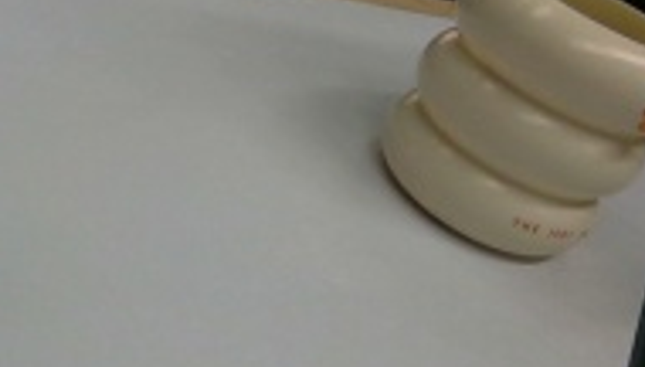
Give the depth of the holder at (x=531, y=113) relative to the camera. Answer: Roughly 11.8in.
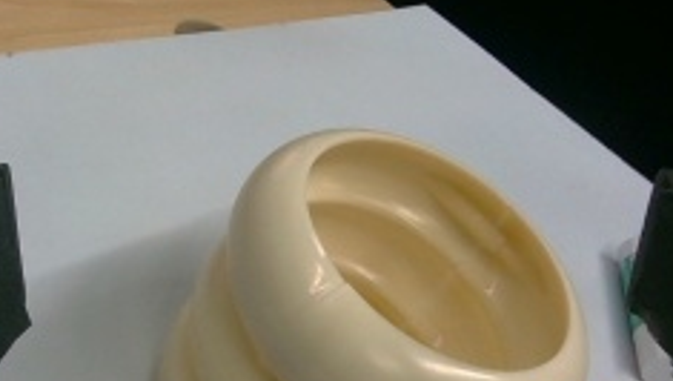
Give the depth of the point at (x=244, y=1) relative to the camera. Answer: Roughly 18.9in.
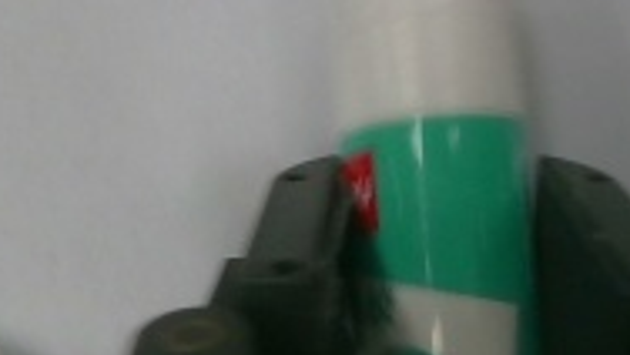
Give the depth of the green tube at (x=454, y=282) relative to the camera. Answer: Roughly 3.2in.
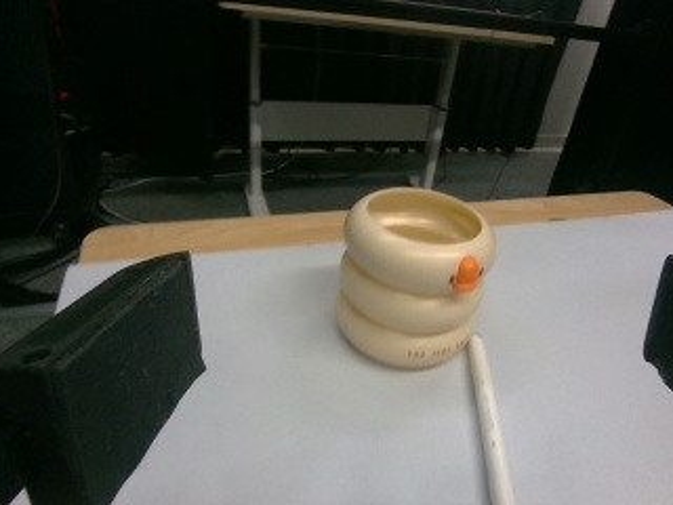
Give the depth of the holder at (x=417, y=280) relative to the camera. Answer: Roughly 10.7in.
